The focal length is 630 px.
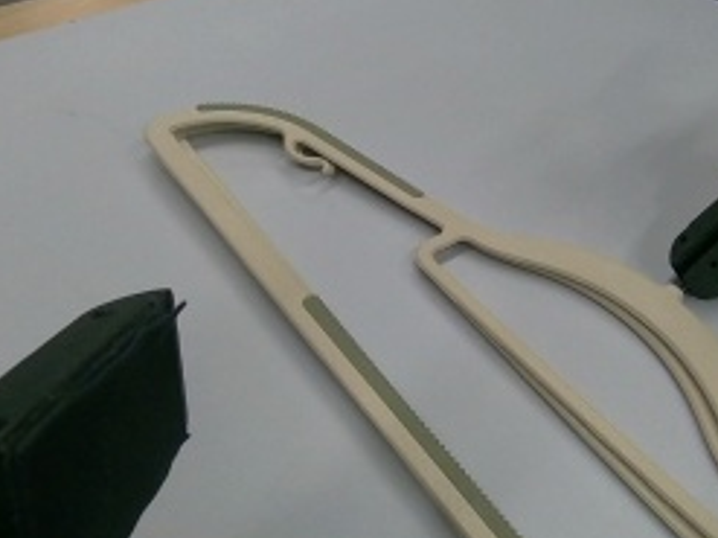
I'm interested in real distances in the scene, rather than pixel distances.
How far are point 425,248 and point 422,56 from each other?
177 millimetres

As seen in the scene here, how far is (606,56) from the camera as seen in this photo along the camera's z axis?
1.308 ft

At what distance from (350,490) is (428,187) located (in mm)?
154

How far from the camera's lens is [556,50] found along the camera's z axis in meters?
0.401

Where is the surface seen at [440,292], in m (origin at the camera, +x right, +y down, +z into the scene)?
(0.033, 0.009, 0.250)

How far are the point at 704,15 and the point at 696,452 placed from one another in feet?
1.243

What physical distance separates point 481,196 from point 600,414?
0.122 m

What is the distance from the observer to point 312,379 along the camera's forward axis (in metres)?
0.219

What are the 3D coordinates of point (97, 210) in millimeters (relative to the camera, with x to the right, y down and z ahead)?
(-112, -25, 279)

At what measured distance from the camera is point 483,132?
13.07 inches

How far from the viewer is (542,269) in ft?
0.841

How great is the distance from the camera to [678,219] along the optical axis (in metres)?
0.286

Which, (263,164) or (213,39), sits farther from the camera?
(213,39)

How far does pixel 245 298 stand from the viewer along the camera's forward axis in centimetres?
24.5

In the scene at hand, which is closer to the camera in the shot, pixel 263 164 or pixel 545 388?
pixel 545 388

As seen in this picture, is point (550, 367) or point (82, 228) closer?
point (550, 367)

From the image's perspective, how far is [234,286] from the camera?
249mm

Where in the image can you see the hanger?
(364, 353)
